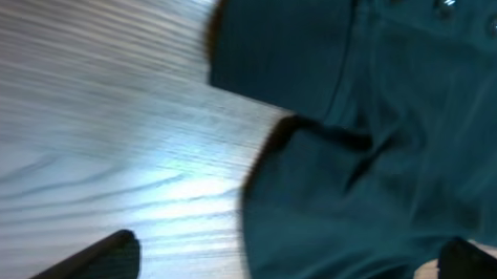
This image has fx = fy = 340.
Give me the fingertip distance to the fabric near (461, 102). About 17.7 cm straight-line.
